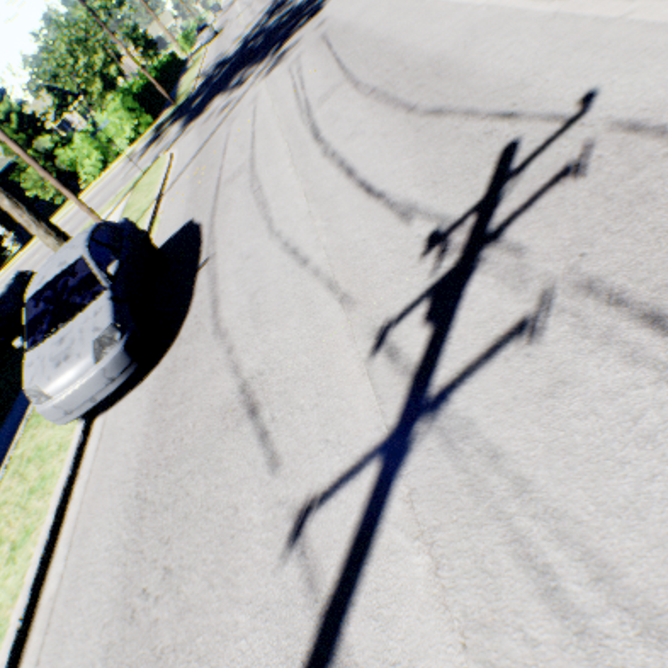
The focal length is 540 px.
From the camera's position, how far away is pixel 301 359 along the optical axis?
17.9 feet

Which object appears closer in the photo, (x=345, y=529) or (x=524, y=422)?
(x=524, y=422)

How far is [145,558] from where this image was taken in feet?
16.2

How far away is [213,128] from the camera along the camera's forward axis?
61.3 feet

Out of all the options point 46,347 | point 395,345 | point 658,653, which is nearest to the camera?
point 658,653

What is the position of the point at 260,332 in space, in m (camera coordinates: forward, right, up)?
(6.43, -0.87, 0.01)

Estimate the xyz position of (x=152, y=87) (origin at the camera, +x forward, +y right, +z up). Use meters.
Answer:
(39.76, -13.30, 17.92)

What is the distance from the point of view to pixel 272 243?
26.4 feet

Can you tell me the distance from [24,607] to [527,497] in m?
5.34

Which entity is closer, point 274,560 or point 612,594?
point 612,594

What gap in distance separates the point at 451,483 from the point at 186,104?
3111 centimetres

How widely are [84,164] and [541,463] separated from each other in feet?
120

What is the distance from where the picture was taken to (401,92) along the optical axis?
28.7 feet

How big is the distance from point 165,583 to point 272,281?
3888mm

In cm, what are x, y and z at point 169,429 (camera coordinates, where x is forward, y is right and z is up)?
(633, -194, -112)

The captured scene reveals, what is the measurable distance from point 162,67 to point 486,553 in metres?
53.0

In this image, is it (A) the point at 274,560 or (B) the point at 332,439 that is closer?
(A) the point at 274,560

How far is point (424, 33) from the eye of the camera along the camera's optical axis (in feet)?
33.2

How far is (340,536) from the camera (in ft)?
12.0

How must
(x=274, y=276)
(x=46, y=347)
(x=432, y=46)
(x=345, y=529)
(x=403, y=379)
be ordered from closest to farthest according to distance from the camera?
1. (x=345, y=529)
2. (x=403, y=379)
3. (x=274, y=276)
4. (x=46, y=347)
5. (x=432, y=46)

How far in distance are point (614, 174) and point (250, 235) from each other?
583 cm

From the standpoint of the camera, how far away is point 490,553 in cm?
294

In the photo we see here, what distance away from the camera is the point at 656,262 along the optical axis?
3.51 meters
